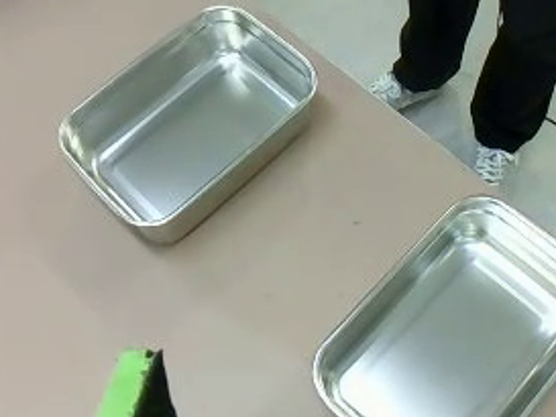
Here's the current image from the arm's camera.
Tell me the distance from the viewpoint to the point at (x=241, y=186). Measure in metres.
0.574 m
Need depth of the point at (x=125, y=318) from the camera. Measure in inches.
21.2 in
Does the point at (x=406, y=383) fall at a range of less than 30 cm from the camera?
Nope
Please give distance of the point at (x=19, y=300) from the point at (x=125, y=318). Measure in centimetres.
8.9 cm
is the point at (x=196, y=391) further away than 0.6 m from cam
Nope
